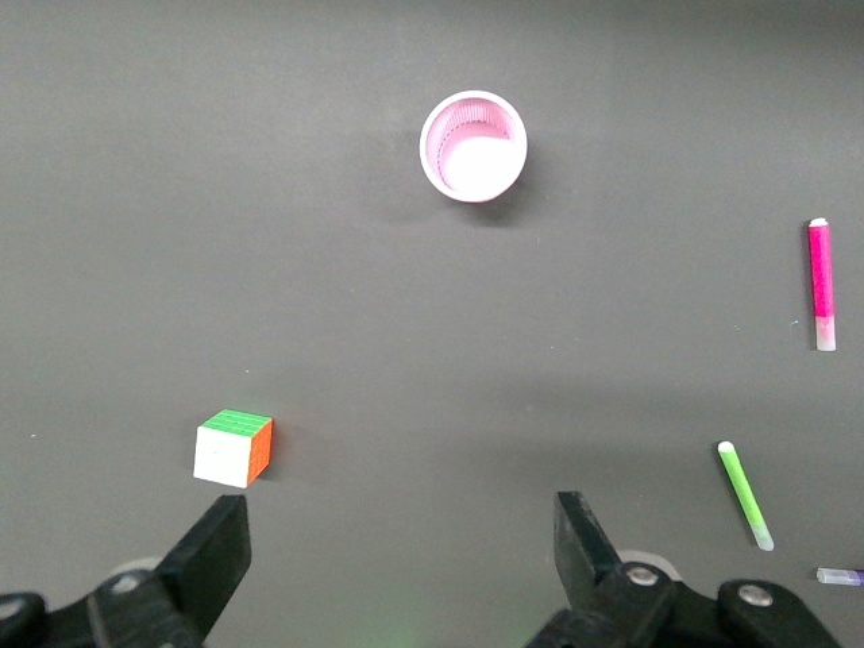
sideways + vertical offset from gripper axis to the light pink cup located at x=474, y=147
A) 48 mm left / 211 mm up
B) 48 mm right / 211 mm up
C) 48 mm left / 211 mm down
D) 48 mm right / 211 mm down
B

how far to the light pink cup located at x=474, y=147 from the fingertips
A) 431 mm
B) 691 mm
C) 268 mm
A

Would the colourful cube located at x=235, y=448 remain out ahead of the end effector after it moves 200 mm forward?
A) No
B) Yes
B

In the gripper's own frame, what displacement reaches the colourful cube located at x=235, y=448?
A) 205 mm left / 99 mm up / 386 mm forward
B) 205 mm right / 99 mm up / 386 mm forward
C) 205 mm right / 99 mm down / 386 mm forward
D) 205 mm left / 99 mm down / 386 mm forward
D

